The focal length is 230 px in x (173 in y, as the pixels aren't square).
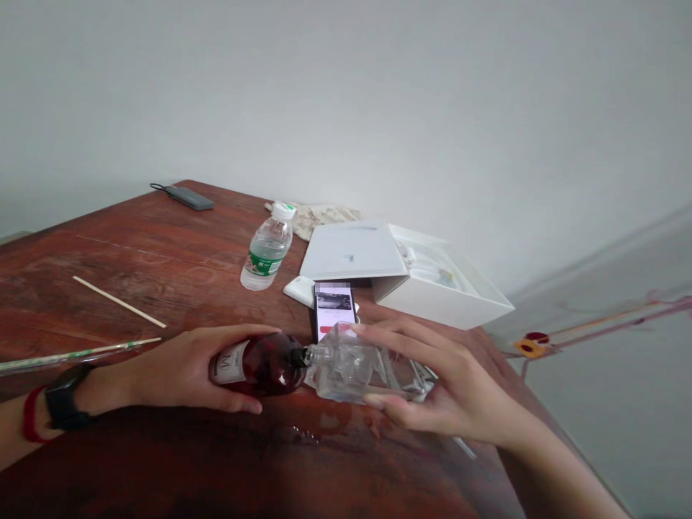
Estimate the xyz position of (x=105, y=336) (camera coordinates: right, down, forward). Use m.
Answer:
(-0.308, 0.135, 0.225)

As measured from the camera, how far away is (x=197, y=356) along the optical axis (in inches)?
7.38

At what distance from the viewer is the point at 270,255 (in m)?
0.349

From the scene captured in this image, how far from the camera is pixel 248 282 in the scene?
0.399m

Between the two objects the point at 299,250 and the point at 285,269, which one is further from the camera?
the point at 299,250

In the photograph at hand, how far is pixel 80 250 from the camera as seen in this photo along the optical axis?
0.301 meters

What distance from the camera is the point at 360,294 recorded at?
0.539 meters

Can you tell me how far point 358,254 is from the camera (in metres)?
0.529

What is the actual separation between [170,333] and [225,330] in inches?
5.60

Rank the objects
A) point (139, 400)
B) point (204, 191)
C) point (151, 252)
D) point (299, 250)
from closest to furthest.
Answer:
point (139, 400) < point (151, 252) < point (299, 250) < point (204, 191)

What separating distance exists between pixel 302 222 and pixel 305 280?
328 mm

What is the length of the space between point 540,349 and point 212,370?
149.3 centimetres

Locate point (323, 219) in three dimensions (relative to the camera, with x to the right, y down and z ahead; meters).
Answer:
(-0.079, -0.185, 0.777)

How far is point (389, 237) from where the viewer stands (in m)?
0.593

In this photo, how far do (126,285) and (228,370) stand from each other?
10.95 inches

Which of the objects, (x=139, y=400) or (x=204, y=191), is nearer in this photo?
(x=139, y=400)

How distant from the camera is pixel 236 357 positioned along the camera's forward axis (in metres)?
0.199

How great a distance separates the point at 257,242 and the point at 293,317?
0.192 metres

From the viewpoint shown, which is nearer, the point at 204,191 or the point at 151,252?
the point at 151,252

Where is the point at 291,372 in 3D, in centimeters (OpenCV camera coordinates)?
(-5.4, 14.8, 21.7)

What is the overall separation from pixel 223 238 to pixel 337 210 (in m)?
0.482

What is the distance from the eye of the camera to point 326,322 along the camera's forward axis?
39.1cm

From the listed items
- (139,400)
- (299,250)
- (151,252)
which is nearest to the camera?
(139,400)
